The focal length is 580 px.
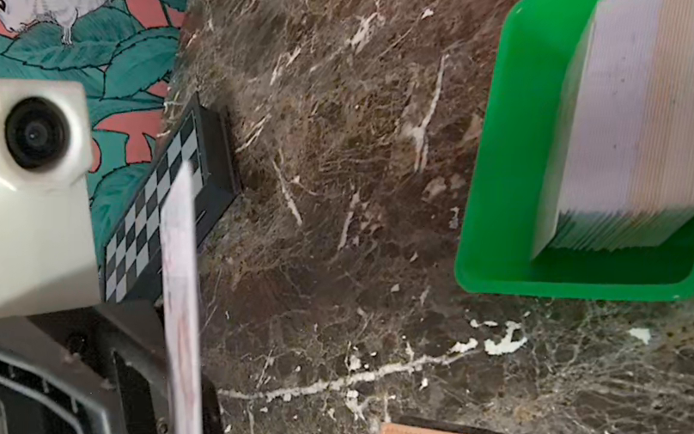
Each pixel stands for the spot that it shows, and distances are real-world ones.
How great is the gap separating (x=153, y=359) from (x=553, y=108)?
0.239 m

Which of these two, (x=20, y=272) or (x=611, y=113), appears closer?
(x=20, y=272)

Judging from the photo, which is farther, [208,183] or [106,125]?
[106,125]

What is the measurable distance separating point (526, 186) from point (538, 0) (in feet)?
0.255

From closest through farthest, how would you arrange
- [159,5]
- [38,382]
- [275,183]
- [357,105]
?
[38,382] → [357,105] → [275,183] → [159,5]

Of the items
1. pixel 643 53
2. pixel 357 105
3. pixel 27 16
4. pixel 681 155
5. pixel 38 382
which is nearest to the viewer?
pixel 38 382

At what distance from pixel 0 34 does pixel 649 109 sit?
0.722 metres

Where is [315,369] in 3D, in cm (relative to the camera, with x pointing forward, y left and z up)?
(39.4, 2.4, -9.8)

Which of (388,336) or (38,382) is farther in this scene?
(388,336)

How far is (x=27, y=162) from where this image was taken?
0.554 ft

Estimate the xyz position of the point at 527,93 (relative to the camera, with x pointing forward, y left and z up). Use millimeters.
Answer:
(310, -78, 51)

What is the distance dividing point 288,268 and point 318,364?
3.36 inches

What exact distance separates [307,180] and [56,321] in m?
0.316

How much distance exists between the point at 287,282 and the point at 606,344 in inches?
9.16

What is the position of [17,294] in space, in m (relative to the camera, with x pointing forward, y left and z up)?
(0.179, 0.114, -0.024)

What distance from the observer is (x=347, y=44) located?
0.488 metres

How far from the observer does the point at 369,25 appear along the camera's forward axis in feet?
1.551

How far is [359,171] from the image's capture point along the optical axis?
42.6 cm

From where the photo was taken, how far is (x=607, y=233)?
0.261 m

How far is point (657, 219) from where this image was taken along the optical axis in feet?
0.789

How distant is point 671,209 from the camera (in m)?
0.231

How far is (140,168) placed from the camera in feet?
2.620

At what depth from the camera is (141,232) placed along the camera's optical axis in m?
0.613
